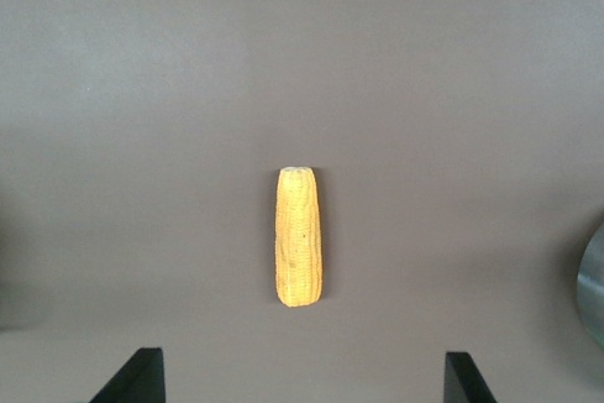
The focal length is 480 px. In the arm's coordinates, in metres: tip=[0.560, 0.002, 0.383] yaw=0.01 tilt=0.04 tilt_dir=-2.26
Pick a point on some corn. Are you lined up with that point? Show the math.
Corn: pixel (298, 252)
Where the gripper would land: (336, 191)
Error right in the picture: about -0.041 m
Error up in the picture: about -0.060 m
Picture right, in the arm's axes = (cos(yaw), sin(yaw)) = (cos(0.01), sin(0.01)) = (1.000, 0.010)
Picture up, in the arm's axes = (-sin(yaw), cos(yaw)) = (-0.010, 1.000)
Move = error right * picture right + error up * picture up = -0.041 * (1.000, 0.010) + (-0.060) * (-0.010, 1.000) = (-0.040, -0.060) m
New position = tip + move = (0.560, 0.002) + (-0.040, -0.060) = (0.520, -0.058) m
Length of the move = sqrt((-0.040)^2 + (-0.060)^2) = 0.072 m
Lined up (within 0.02 m)? 0.072 >= 0.02, so no
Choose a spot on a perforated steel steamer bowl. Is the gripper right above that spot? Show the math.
Perforated steel steamer bowl: pixel (603, 286)
Where the gripper would land: (336, 191)
Error right in the picture: about 0.280 m
Error up in the picture: about -0.094 m
Picture right, in the arm's axes = (cos(yaw), sin(yaw)) = (cos(0.01), sin(0.01)) = (1.000, 0.010)
Picture up, in the arm's axes = (-sin(yaw), cos(yaw)) = (-0.010, 1.000)
Move = error right * picture right + error up * picture up = 0.280 * (1.000, 0.010) + (-0.094) * (-0.010, 1.000) = (0.281, -0.091) m
New position = tip + move = (0.560, 0.002) + (0.281, -0.091) = (0.841, -0.089) m
Length of the move = sqrt(0.281^2 + (-0.091)^2) = 0.295 m
Lined up (within 0.02 m)? 0.295 >= 0.02, so no
